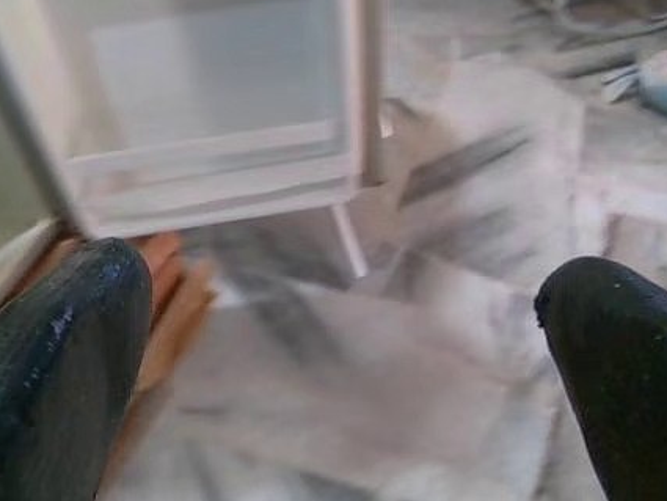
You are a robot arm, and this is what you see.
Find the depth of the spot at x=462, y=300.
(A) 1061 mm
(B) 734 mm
A
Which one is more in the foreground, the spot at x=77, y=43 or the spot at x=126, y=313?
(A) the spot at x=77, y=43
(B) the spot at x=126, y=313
B
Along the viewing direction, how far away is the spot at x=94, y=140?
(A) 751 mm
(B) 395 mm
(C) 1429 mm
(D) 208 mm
A
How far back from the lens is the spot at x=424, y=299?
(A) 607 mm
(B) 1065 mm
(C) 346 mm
B
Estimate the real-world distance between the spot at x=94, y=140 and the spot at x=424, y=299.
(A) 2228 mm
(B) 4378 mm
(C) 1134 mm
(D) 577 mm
D
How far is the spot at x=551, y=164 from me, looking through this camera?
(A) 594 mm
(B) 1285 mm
B
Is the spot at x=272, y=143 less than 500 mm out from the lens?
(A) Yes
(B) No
B
